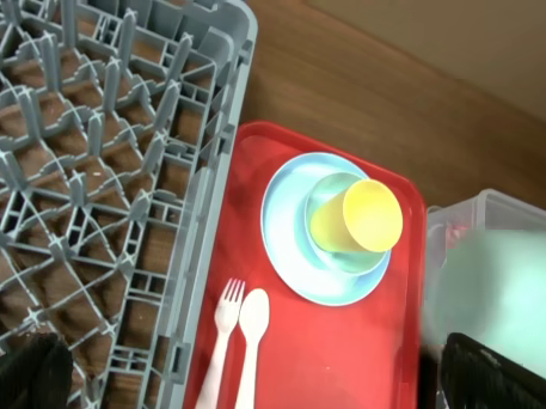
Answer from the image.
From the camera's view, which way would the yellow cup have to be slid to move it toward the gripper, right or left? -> left
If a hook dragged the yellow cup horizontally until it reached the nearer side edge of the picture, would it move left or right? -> right
